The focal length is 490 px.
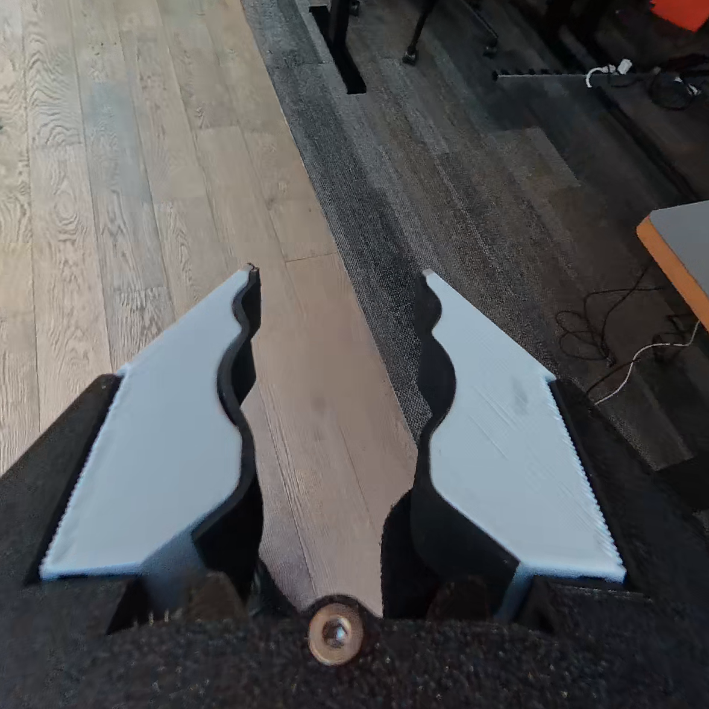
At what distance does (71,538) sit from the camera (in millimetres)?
66

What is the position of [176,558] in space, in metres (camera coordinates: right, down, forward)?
(-0.024, 0.026, 0.065)

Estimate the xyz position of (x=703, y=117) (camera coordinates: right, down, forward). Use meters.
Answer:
(1.512, -1.045, 2.085)

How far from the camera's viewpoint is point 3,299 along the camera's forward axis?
1.221 metres

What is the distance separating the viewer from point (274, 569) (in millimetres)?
1056

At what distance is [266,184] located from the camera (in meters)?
1.529

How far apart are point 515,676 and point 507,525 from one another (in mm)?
21

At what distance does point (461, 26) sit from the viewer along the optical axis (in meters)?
2.128

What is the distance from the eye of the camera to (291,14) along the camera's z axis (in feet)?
6.479

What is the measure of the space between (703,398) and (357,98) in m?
1.526

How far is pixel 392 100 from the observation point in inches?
71.65

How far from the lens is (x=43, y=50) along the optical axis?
165.0cm

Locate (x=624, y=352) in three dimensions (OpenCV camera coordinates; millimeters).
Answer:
(794, -14, 1456)

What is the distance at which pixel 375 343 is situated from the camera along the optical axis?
1.335 meters
